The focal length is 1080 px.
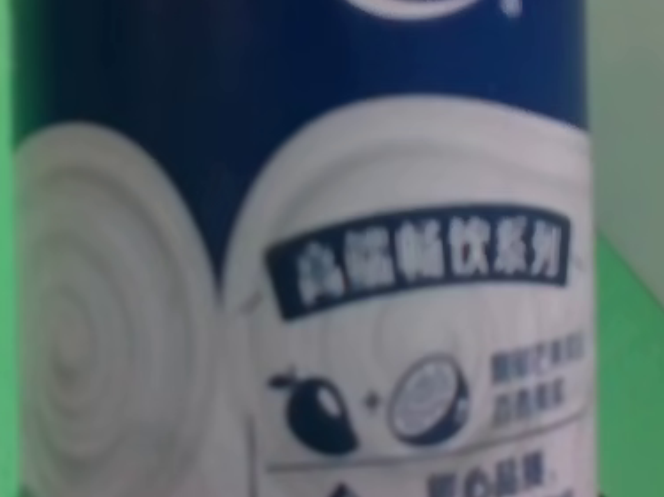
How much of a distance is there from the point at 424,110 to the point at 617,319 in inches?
17.90

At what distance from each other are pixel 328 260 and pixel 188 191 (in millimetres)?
12

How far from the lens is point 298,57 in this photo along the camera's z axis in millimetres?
78

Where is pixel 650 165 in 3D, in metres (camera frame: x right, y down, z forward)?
(0.134, -0.035, 0.470)

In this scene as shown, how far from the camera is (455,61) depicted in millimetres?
82

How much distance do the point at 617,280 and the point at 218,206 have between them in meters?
0.454

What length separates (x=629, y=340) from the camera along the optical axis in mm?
514

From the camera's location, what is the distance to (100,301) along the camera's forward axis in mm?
82

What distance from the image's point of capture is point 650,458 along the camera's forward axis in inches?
19.15

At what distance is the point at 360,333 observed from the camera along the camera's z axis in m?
0.080

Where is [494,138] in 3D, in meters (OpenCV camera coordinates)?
(0.012, -0.008, 0.084)

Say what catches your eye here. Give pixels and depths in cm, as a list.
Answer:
- blue bottle (287,172): 7.9 cm

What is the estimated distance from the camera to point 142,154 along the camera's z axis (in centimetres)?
8.0

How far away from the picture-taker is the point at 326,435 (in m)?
0.080
